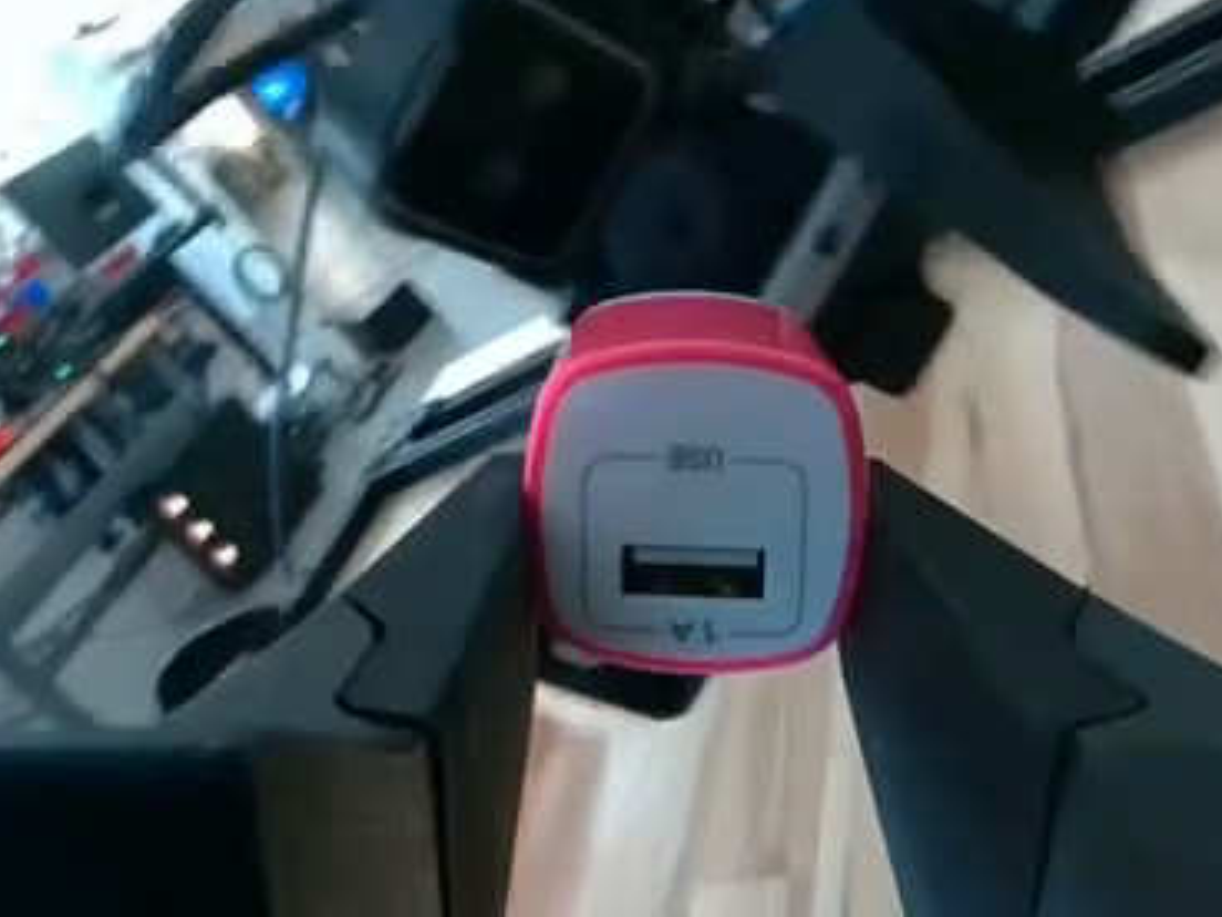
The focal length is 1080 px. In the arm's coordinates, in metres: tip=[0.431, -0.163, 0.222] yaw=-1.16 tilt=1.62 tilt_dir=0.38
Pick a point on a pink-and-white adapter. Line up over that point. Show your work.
Pink-and-white adapter: pixel (695, 503)
Spot straight below the gripper: (703, 515)
Error right in the image ≈ 0.003 m
Error up in the image ≈ -0.018 m
Image right, in the arm's axes = (cos(yaw), sin(yaw)) = (cos(-1.16), sin(-1.16)) = (0.399, -0.917)
Image up, in the arm's axes = (-sin(yaw), cos(yaw)) = (0.917, 0.399)
Move = error right × image right + error up × image up = 0.003 × (0.399, -0.917) + (-0.018) × (0.917, 0.399) = (-0.015, -0.010) m
Target = tip + move = (0.431, -0.163) + (-0.015, -0.010) = (0.416, -0.173) m
Distance to move = √((-0.015)² + (-0.010)²) = 0.018 m
Lined up to begin with (within 0.02 m)? 0.018 < 0.02, so yes
